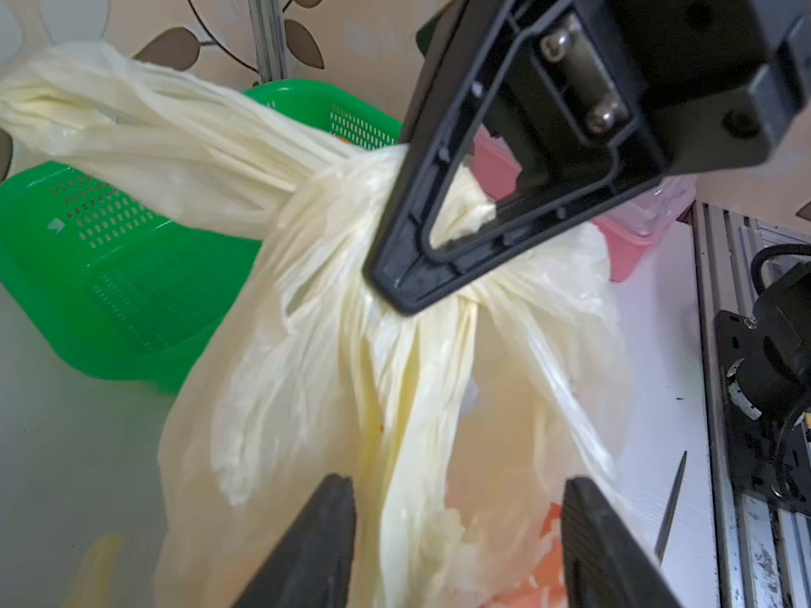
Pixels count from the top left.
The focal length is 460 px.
how much further does the gripper need to advance to be level with the knot seen at (x=332, y=188)
Answer in cm.
Answer:
4 cm
If I want the jaws centered on the knot seen at (x=332, y=188) vertically in the wrist view, how far up or down do I go in cm?
Answer:
up 5 cm
Should the TCP slide left or right to align with the knot seen at (x=332, y=188)?
Answer:
left
